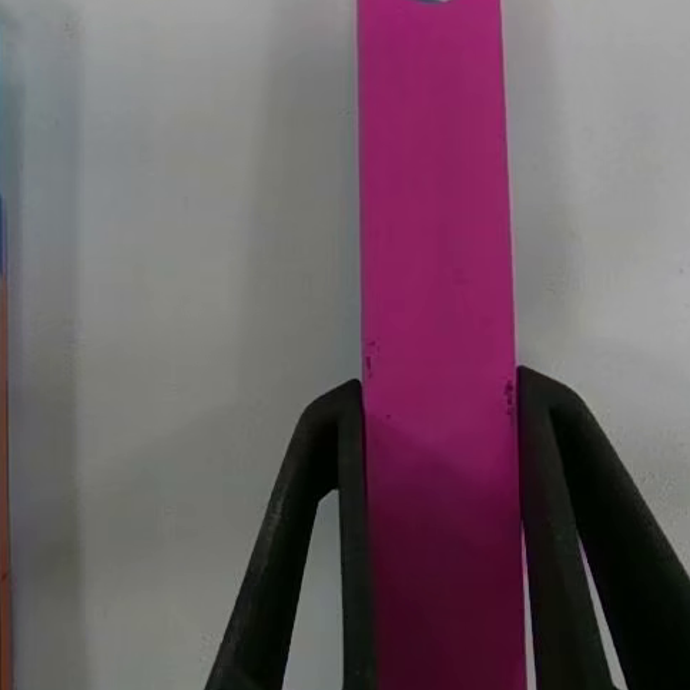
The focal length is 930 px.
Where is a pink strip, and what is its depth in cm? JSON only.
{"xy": [435, 211], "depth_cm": 12.7}
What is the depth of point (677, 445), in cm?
14.2
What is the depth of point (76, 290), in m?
0.13
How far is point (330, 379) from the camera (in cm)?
13.5
